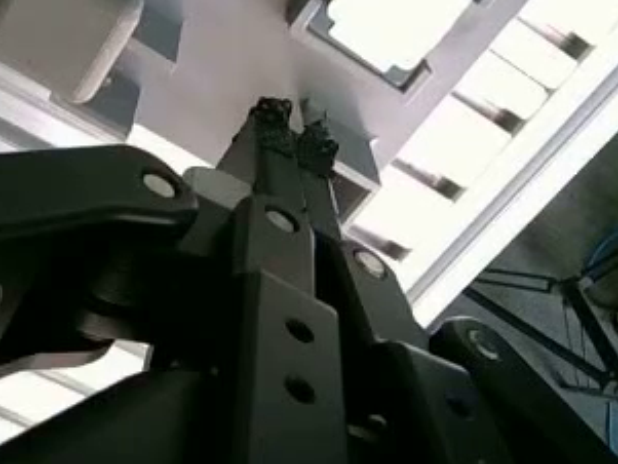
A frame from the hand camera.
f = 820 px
Camera-to-spot at pixel (415, 216) range?

~15.2 in

Camera-to-spot at pixel (596, 210) range?

~56.5 in

Camera-to-spot at pixel (109, 11) range?

~6.8 in

Camera-to-spot at pixel (87, 304) range?

~4.4 in

Camera-to-spot at pixel (17, 280) range?

~3.8 in

Camera-to-spot at pixel (413, 83) range?

~12.9 in

How far off is the spot at pixel (17, 280) from the spot at pixel (87, 304)?

~0.6 in

